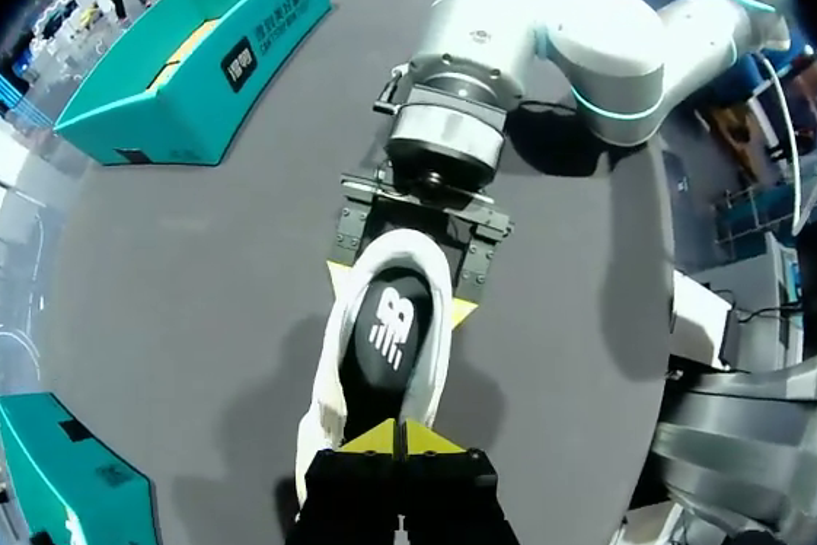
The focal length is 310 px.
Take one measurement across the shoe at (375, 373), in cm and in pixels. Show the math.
True size ≈ 8.0 cm
Endpoints: (320, 358), (442, 392)
Apparent size = sqrt((442 - 320)^2 + (392 - 358)^2) = 127 px
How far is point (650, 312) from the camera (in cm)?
30.8
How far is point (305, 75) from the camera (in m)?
0.306
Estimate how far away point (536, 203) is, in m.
0.309
